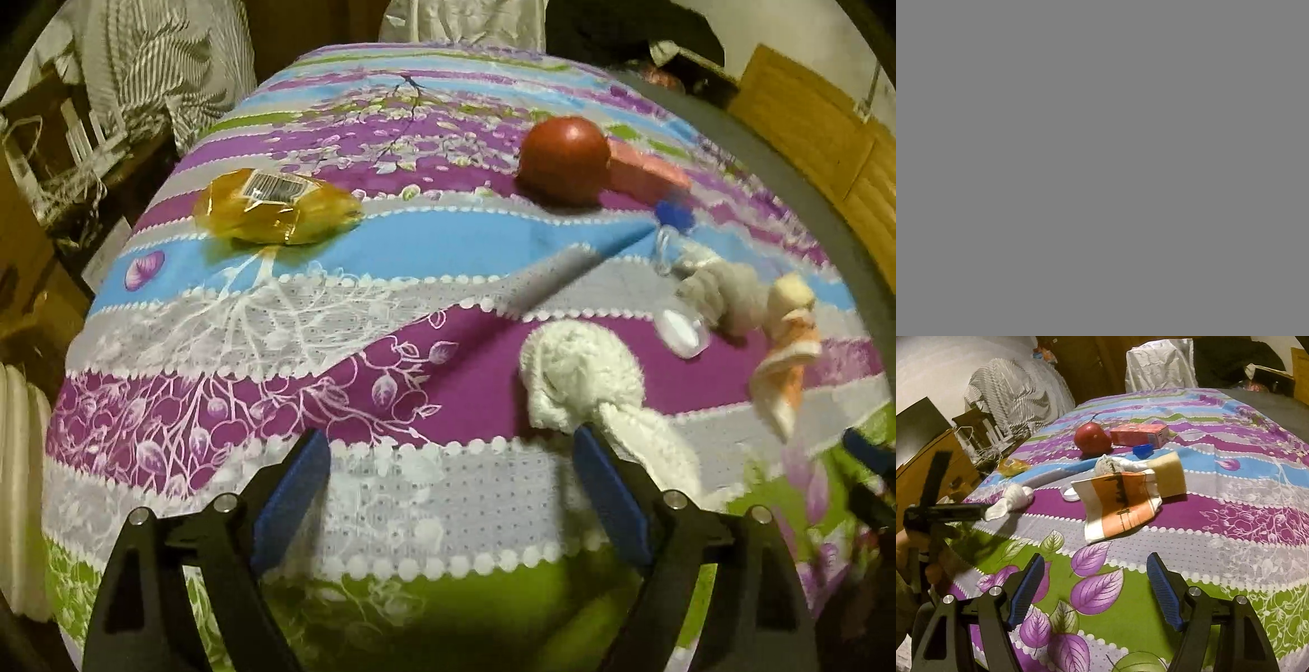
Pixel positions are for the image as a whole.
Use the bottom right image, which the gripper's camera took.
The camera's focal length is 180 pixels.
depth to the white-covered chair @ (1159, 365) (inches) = 42.2
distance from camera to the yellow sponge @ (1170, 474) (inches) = 6.9
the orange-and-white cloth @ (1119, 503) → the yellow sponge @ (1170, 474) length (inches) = 2.5
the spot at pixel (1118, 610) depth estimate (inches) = 4.3
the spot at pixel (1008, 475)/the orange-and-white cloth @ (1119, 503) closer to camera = orange-and-white cloth @ (1119, 503)
